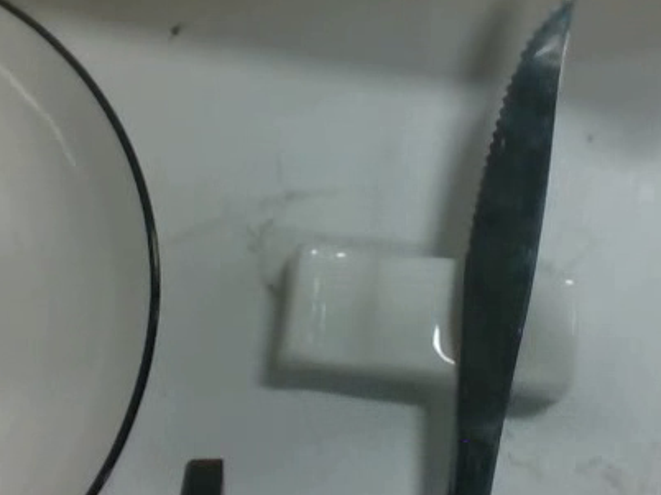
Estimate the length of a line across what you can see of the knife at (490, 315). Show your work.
Real size ≈ 1.8 cm
Edges: (457, 310), (525, 321)
Size in the image = √((525 - 457)² + (321 - 310)²) = 69 px
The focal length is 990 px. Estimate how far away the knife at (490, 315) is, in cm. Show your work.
Distance = focal length · real size / size in the image = 990 · 1.8 / 69 = 25.8 cm
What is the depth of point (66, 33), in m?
0.291
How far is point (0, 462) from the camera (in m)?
0.259
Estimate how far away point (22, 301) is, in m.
0.270
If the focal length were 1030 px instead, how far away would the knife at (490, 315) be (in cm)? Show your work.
Distance = focal length · real size / size in the image = 1030 · 1.8 / 69 = 26.9 cm
